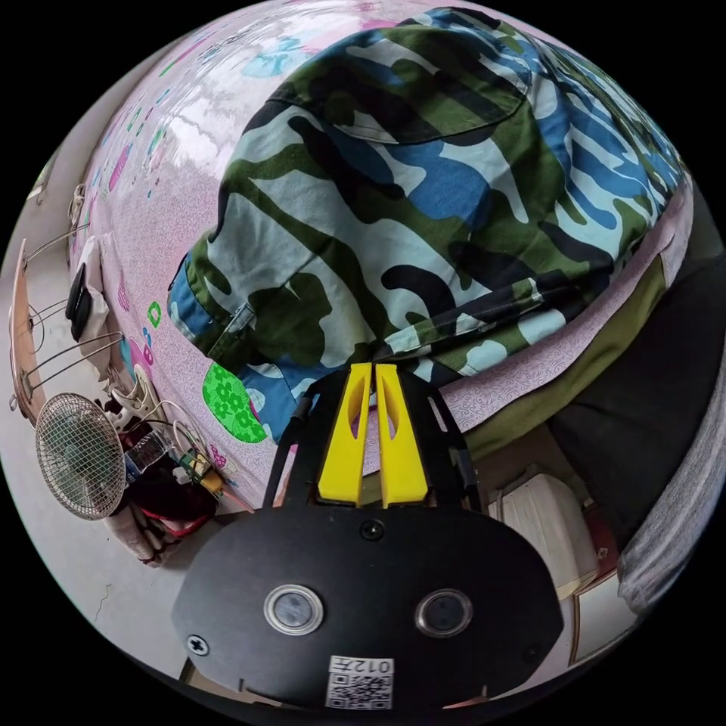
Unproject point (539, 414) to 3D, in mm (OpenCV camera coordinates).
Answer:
(185, 48, 179)

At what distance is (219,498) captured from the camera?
0.484m

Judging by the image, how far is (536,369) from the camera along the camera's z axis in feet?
0.507

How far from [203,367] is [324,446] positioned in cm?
27.5

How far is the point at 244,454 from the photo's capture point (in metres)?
0.291

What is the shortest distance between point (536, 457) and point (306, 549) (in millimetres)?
1751

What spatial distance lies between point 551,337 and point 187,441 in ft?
2.072

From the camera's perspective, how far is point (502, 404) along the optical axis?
177 mm

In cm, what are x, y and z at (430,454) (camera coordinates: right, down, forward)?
(2.4, 3.2, 7.3)

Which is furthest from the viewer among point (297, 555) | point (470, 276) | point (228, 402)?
point (228, 402)

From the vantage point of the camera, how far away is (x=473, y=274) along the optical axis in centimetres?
13.5

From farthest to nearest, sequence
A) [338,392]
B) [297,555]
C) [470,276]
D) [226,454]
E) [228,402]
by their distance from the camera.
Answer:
[226,454] > [228,402] > [470,276] > [338,392] > [297,555]

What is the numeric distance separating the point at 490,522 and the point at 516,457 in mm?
1610

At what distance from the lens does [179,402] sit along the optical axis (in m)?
0.304

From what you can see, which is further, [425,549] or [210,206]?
[210,206]

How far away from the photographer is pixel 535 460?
115.1 centimetres

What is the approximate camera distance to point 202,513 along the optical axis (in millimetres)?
421

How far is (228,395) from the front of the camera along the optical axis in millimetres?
257

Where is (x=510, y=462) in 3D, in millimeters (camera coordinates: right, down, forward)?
(1003, 647, 1189)

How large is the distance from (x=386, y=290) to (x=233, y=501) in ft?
2.125

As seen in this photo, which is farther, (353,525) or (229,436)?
(229,436)

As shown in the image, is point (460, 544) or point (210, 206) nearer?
point (460, 544)

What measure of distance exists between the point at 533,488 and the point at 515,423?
4.955 ft
